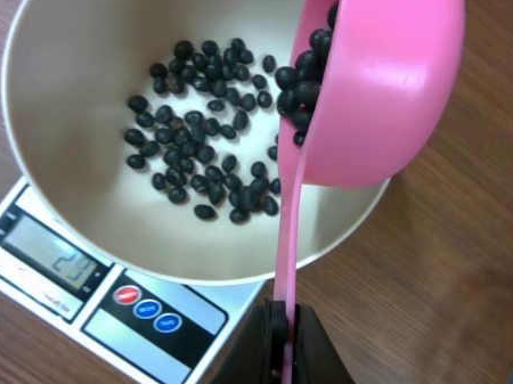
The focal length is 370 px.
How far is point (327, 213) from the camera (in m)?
0.180
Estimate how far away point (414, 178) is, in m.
0.277
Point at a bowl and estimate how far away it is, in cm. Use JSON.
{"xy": [96, 29], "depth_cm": 17.8}
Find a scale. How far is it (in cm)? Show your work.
Location: (154, 324)
Endpoints: (2, 203), (222, 346)
Apparent span = sqrt((222 - 2)^2 + (346 - 203)^2) = 262 px
Actual span ≈ 15.2 cm
Depth = focal length * actual span / apparent span = 370 * 15.2 / 262 = 21.5 cm
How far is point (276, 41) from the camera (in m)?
0.225
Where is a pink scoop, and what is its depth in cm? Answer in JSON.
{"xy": [399, 26], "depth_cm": 9.0}
